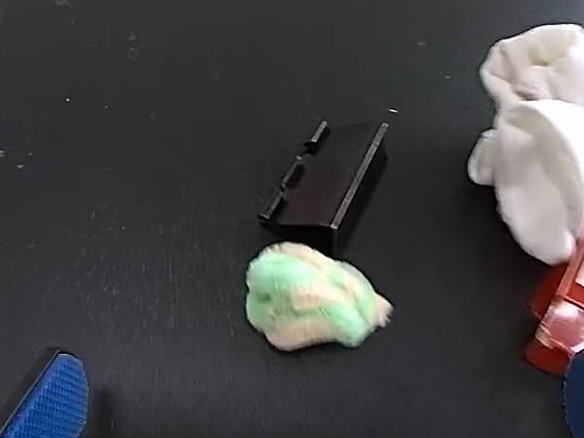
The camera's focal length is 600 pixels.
Input: A speaker who always confuses left and right asks for 'the right one' of the white crumpled tissue and the green crumpled wad in this picture. Which do they actually want, the green crumpled wad or the white crumpled tissue? Format: JSON
Output: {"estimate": "the green crumpled wad"}
Input: Turn this photo 90° to the right: does the green crumpled wad end up above or below the white crumpled tissue? Format: JSON
Output: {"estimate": "above"}
